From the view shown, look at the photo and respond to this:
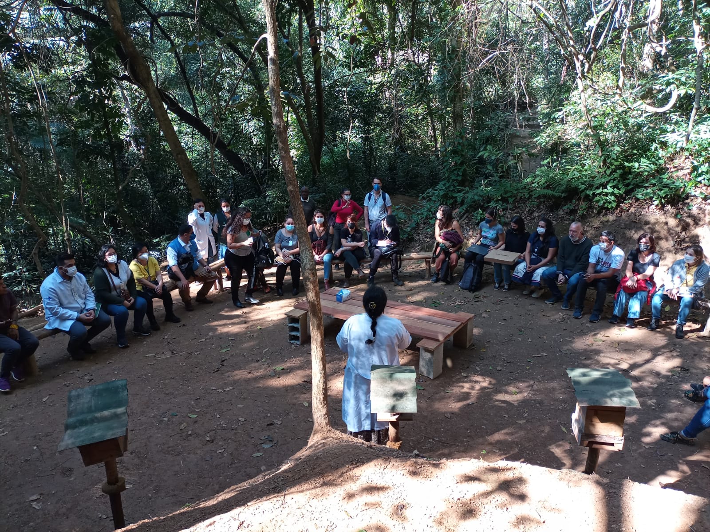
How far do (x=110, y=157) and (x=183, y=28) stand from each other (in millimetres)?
3829

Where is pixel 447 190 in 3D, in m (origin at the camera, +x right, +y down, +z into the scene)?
(2.06, -1.66, 10.66)

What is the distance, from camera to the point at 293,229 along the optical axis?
7910 millimetres

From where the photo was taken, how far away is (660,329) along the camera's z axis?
20.3 feet

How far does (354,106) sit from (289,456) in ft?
33.8

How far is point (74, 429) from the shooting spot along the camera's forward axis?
2.86 m

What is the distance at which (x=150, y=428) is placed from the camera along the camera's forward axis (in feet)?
15.2

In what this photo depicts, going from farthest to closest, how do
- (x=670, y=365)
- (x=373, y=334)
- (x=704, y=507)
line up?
(x=670, y=365), (x=373, y=334), (x=704, y=507)

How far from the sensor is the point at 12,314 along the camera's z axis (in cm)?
561

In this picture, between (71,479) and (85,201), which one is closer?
(71,479)

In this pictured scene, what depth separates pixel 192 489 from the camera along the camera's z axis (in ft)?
12.7

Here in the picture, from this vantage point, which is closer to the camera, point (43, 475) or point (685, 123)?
point (43, 475)

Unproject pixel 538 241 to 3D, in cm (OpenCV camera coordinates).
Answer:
(282, -38, 743)

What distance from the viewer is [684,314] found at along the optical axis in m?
5.92

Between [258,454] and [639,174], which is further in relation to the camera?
[639,174]

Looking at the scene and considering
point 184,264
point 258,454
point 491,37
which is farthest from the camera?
point 491,37

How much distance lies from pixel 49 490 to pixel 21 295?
9291 mm

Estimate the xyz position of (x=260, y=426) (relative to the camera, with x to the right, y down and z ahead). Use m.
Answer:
(-0.92, 1.56, 4.66)

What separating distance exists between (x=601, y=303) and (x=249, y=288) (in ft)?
16.9

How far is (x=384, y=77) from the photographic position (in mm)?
12141

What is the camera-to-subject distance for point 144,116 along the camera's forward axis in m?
12.7

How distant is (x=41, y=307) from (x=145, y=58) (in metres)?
5.01

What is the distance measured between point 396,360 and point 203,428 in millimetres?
2147
